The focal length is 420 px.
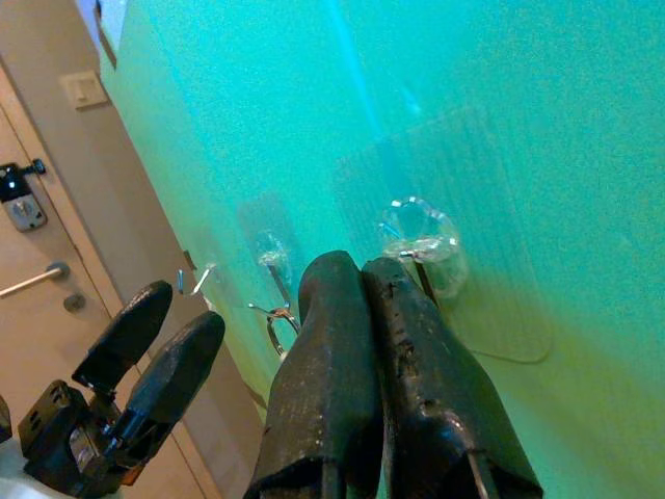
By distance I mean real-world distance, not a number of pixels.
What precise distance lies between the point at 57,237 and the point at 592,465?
1.007 meters

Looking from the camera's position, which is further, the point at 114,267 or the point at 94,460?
the point at 114,267

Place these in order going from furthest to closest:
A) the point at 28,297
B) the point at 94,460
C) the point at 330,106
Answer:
the point at 28,297, the point at 94,460, the point at 330,106

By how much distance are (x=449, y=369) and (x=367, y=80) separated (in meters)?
0.079

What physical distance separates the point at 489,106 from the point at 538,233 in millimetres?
30

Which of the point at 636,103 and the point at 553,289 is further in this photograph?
the point at 553,289

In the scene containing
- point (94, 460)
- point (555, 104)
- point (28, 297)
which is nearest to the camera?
point (555, 104)

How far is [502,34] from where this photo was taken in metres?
0.082

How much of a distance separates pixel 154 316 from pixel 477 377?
0.227 meters

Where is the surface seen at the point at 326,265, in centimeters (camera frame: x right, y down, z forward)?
(-0.1, 0.4, 8.9)

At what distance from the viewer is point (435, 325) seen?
0.070 metres

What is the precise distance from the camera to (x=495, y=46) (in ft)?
0.275

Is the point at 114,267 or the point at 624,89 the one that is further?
the point at 114,267

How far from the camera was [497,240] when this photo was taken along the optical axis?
10.1 centimetres

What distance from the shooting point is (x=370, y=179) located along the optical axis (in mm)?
124

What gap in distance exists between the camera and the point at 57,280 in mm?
882

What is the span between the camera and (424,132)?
104 mm

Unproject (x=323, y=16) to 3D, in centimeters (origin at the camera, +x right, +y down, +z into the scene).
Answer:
(-0.3, -6.2, 11.4)

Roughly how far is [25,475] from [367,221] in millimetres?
202

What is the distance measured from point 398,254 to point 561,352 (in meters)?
0.047

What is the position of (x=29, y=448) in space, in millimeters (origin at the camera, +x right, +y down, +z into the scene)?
(-144, 97, 200)

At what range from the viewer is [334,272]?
0.084 meters

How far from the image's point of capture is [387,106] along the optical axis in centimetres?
10.9
